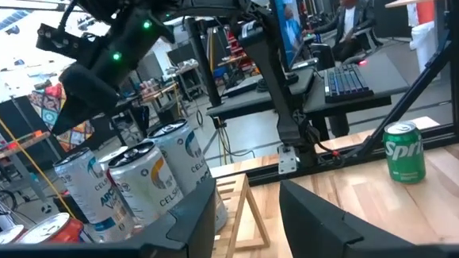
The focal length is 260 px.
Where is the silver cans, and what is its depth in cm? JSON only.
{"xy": [139, 186], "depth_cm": 26.0}
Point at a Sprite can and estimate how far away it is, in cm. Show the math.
Location: (403, 152)
Edge pixels: (399, 120), (409, 183)
Apparent size = √((409 - 399)² + (183 - 120)²) = 64 px
True size ≈ 13.4 cm
Depth = focal length × true size / apparent size = 260 × 13.4 / 64 = 54.4 cm
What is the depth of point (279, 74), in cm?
58.5
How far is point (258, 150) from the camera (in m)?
2.782
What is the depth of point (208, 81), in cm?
118.6
